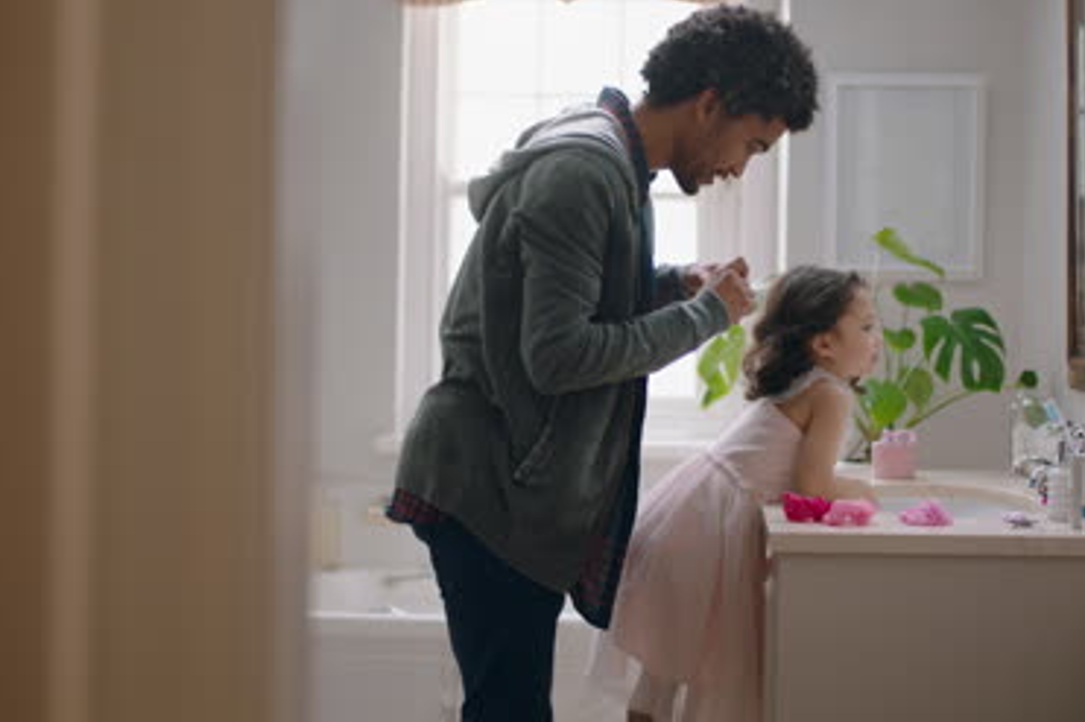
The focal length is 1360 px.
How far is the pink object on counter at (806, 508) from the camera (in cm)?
215.8
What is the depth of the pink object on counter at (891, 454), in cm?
311.1
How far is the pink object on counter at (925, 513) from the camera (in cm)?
215.2
